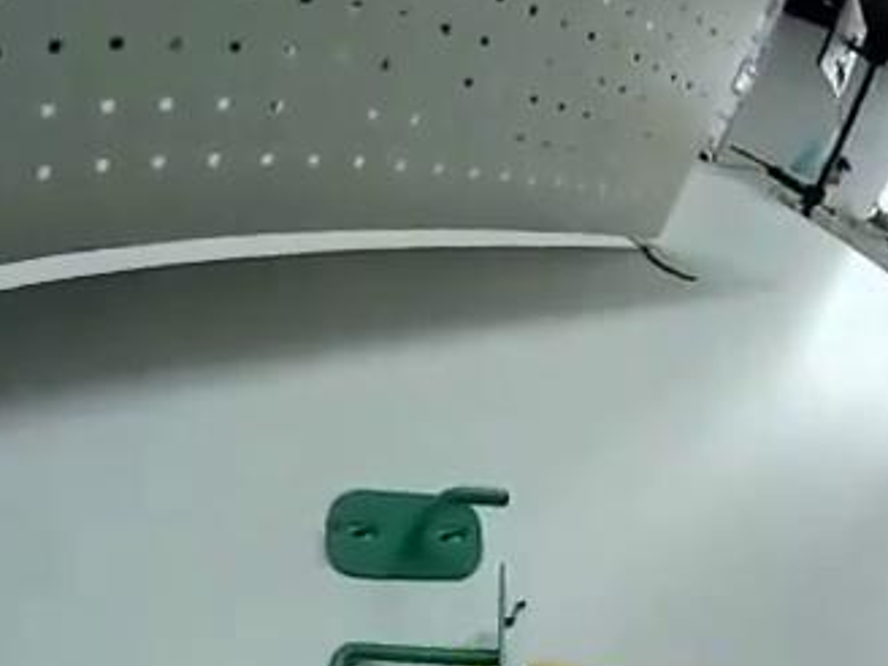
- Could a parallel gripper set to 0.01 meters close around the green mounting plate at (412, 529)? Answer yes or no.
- no
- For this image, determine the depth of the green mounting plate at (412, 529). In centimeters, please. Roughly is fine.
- 15 centimeters
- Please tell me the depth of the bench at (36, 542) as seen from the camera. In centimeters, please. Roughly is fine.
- 11 centimeters
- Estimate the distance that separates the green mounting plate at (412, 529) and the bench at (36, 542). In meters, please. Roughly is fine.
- 0.11 meters
